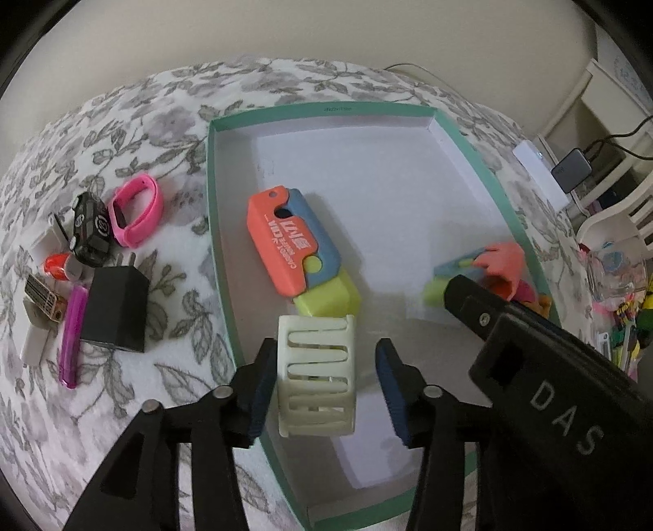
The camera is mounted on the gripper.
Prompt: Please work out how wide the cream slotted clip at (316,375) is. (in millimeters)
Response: Something like 30 mm.

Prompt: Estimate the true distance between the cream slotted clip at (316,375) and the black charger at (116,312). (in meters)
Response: Roughly 0.119 m in a straight line.

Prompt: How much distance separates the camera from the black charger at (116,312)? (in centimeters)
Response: The camera is 10.6 cm from the black charger at (116,312).

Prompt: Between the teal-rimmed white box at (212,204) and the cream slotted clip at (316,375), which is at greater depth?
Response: That's the teal-rimmed white box.

